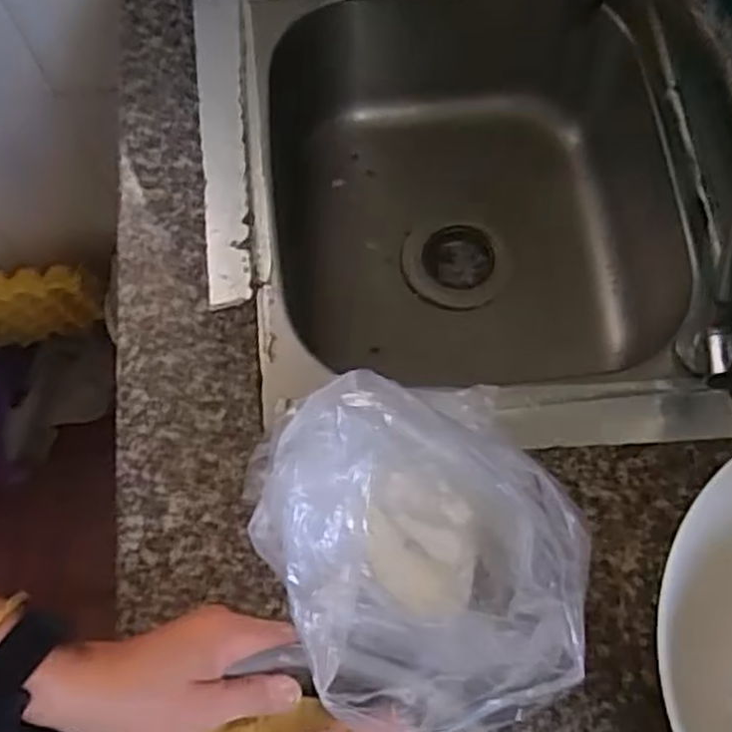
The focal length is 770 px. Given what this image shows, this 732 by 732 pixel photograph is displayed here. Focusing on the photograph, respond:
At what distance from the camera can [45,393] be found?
1.387m

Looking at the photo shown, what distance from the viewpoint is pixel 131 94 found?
2.187 feet

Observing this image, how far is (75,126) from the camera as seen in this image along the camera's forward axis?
975mm

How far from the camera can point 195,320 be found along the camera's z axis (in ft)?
1.932

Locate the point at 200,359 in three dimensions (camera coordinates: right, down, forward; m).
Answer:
(-0.119, -0.003, 0.574)

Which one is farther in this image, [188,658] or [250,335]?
[250,335]

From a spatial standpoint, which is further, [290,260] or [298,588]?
[290,260]

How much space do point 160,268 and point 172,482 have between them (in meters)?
0.169

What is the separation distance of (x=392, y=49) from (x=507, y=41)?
110 millimetres

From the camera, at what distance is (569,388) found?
557 millimetres

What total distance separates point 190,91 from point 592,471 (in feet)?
1.471

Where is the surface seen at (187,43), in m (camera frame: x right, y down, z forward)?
(-0.148, -0.271, 0.686)

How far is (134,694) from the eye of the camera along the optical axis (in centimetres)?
37.6

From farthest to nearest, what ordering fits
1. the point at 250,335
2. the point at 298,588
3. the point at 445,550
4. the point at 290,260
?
the point at 290,260 > the point at 250,335 > the point at 445,550 > the point at 298,588

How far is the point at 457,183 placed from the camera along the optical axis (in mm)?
791

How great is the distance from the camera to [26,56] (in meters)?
0.888

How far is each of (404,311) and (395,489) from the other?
31.3cm

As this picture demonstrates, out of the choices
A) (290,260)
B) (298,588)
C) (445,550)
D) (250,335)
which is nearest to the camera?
(298,588)

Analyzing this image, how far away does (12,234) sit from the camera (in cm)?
118.5

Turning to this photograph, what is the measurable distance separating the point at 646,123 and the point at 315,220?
34.7 cm

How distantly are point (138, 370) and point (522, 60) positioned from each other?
479 mm

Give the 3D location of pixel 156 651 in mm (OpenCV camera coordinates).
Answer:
(-105, 146, 387)
